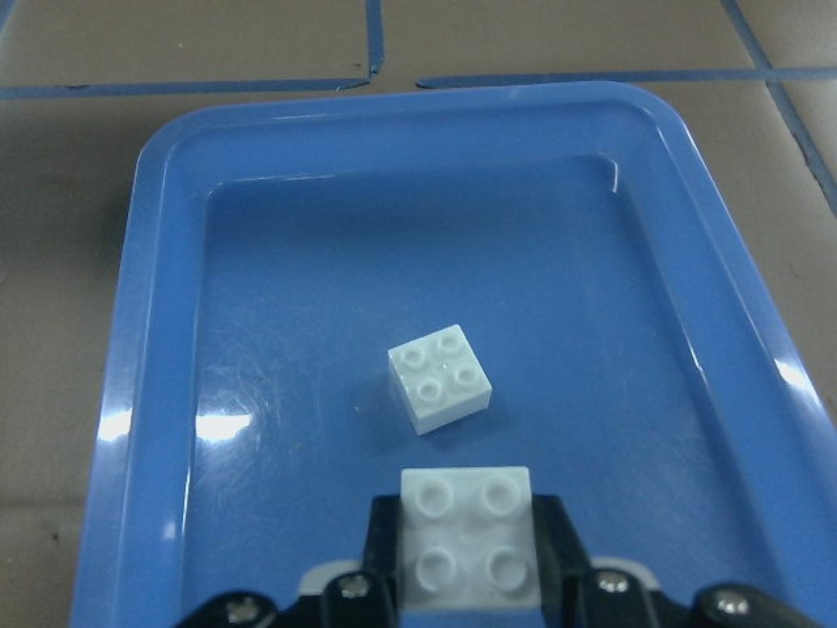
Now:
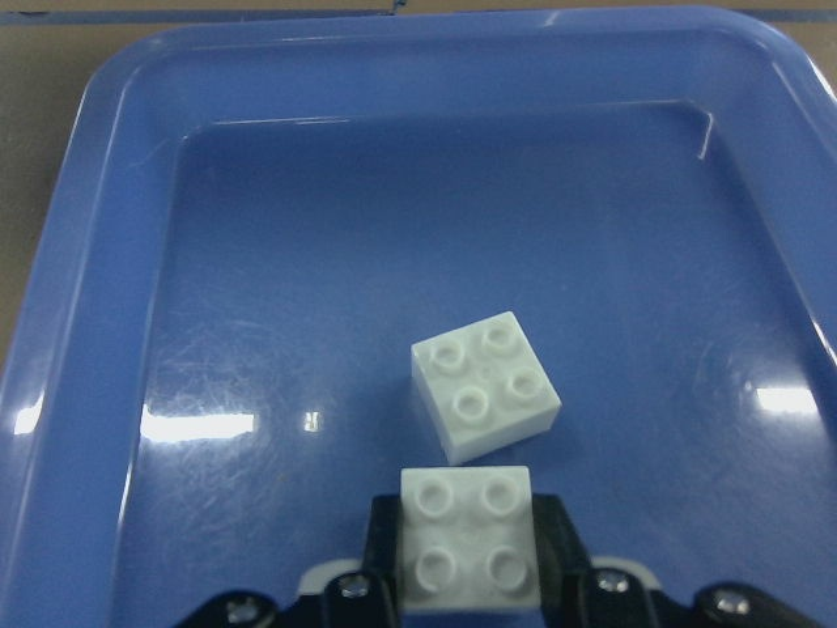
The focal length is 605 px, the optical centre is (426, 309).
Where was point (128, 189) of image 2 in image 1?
[174, 238]
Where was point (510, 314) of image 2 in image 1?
[457, 326]
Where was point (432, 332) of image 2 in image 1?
[402, 340]
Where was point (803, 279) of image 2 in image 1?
[676, 292]
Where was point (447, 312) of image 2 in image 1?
[414, 324]
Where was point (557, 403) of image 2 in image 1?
[489, 388]
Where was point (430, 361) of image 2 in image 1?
[401, 362]
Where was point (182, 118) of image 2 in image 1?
[207, 178]
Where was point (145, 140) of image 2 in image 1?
[182, 199]
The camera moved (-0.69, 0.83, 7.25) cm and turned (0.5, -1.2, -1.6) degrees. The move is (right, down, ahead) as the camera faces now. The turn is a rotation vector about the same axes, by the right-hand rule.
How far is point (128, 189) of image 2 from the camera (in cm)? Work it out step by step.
Match in image 1: (174, 238)
Lens distortion: small
With the camera's turn undone = (174, 238) rotated by (-0.5, 1.2, 1.6) degrees = (191, 237)
Parallax in x = 191 - 128 = 63 px
Pixels from centre = 191 - 426 = -235 px
Depth = (focal length × move right - pixels from centre × move ahead) / parallax = (605 × (-0.69) - (-235) × 7.25) / 63 = (-417.45 - (-1703.75)) / 63 = 1286.3 / 63 = 20.4 cm
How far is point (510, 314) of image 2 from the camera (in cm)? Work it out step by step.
Match in image 1: (457, 326)
Lens distortion: small
With the camera's turn undone = (457, 326) rotated by (-0.5, 1.2, 1.6) degrees = (469, 332)
Parallax in x = 469 - 510 = -41 px
Pixels from centre = 469 - 426 = 43 px
Depth = (focal length × move right - pixels from centre × move ahead) / parallax = (605 × (-0.69) - 43 × 7.25) / (-41) = (-417.45 - 311.75) / (-41) = -729.2 / (-41) = 17.8 cm
